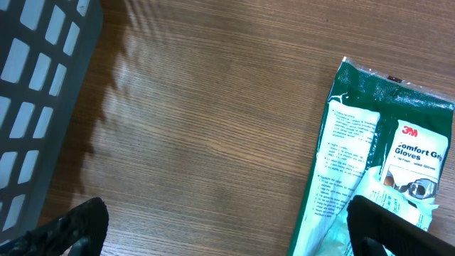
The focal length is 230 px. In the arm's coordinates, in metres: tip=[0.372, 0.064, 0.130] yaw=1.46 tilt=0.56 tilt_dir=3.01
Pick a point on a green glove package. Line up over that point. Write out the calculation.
Green glove package: pixel (386, 132)
Going straight down, the gripper lands at: (225, 175)
Gap right in the image ≈ 0.162 m
Gap up in the image ≈ 0.045 m
Image right, in the arm's axes = (cos(yaw), sin(yaw)) = (cos(1.46), sin(1.46)) = (0.111, 0.994)
Image up, in the arm's axes = (-sin(yaw), cos(yaw)) = (-0.994, 0.111)
Move = gap right × image right + gap up × image up = 0.162 × (0.111, 0.994) + 0.045 × (-0.994, 0.111) = (-0.027, 0.166) m
Target = tip + move = (0.372, 0.064) + (-0.027, 0.166) = (0.345, 0.230) m
Length of the move = √((-0.027)² + 0.166²) = 0.168 m
Lined up before the move (within 0.02 m)? 0.168 ≥ 0.02, so no
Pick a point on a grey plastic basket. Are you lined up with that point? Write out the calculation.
Grey plastic basket: pixel (50, 28)
Going straight down, the gripper lands at: (225, 175)
Gap right in the image ≈ -0.128 m
Gap up in the image ≈ 0.112 m
Image right, in the arm's axes = (cos(yaw), sin(yaw)) = (cos(1.46), sin(1.46)) = (0.111, 0.994)
Image up, in the arm's axes = (-sin(yaw), cos(yaw)) = (-0.994, 0.111)
Move = gap right × image right + gap up × image up = -0.128 × (0.111, 0.994) + 0.112 × (-0.994, 0.111) = (-0.126, -0.115) m
Target = tip + move = (0.372, 0.064) + (-0.126, -0.115) = (0.246, -0.051) m
Length of the move = √((-0.126)² + (-0.115)²) = 0.171 m
Lined up (within 0.02 m)? 0.171 ≥ 0.02, so no
